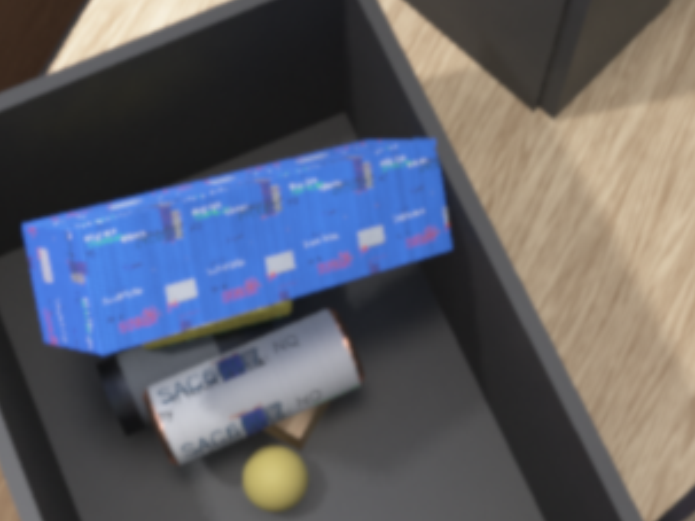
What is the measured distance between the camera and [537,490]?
104.5 cm

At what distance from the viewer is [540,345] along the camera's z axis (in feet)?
2.89

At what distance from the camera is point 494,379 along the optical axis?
103.2cm

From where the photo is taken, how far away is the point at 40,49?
184.5 cm

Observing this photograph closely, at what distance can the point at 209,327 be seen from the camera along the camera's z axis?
1026mm

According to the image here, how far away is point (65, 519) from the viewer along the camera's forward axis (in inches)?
38.24

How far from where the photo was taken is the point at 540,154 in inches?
45.30

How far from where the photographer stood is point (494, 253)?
897mm
